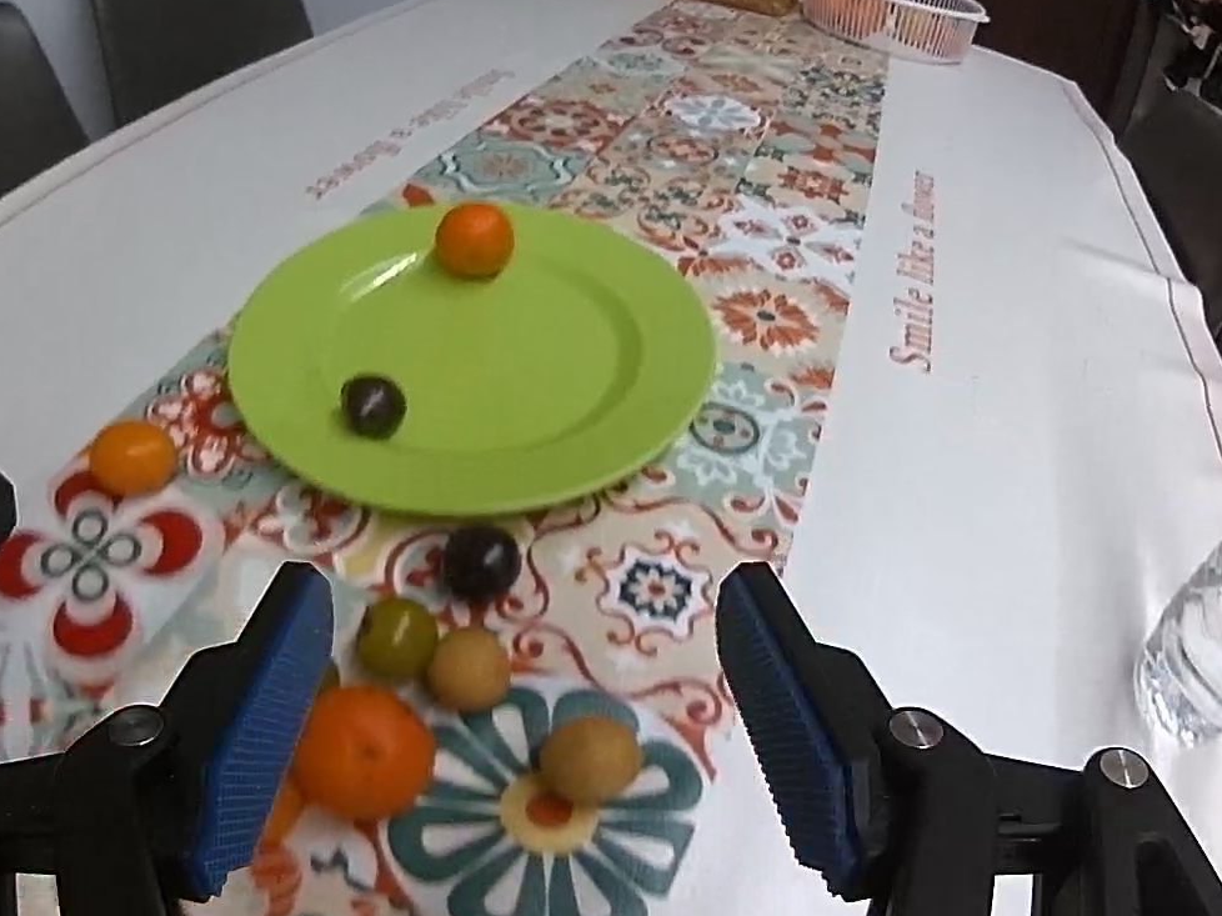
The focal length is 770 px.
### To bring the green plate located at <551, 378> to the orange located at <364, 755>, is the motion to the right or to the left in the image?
left

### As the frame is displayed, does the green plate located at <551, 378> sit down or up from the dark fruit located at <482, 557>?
up

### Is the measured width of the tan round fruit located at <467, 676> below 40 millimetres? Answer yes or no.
yes

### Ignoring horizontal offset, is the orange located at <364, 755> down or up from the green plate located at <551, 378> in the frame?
down

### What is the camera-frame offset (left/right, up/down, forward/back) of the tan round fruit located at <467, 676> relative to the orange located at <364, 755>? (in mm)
right 27 millimetres, up 12 millimetres, forward 32 millimetres

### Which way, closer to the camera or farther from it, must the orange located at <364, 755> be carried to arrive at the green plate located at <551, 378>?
farther

